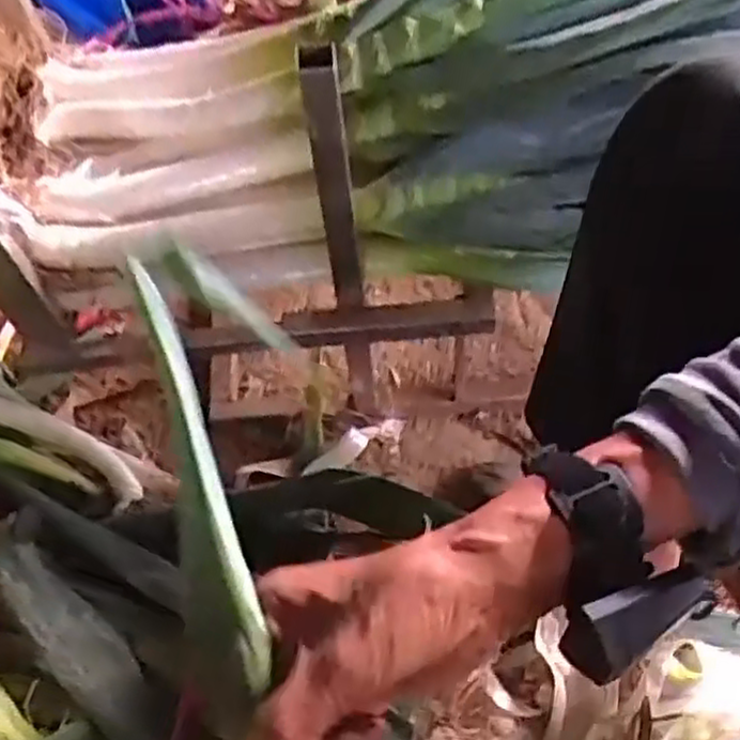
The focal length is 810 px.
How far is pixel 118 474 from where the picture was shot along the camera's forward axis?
2.681 ft

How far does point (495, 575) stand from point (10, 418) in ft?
2.00

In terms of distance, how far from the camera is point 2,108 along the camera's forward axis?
2.499ft

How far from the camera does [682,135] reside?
50.1cm

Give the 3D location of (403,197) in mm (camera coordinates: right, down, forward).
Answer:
(33, -133, 702)

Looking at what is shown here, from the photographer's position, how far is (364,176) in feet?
2.34

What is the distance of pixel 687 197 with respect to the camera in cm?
49.6

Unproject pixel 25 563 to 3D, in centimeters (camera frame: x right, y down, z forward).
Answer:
(-29.0, 17.2, 71.4)

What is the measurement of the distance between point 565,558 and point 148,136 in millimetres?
566

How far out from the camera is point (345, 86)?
0.73m

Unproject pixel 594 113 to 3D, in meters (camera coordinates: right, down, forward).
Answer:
(0.181, -0.193, 0.666)

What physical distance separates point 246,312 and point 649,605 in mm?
345

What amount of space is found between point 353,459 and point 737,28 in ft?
1.71

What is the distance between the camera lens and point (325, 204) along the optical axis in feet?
2.26

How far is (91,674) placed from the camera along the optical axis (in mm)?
652

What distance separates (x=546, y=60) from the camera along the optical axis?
0.66 metres

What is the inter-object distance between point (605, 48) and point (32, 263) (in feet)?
1.59
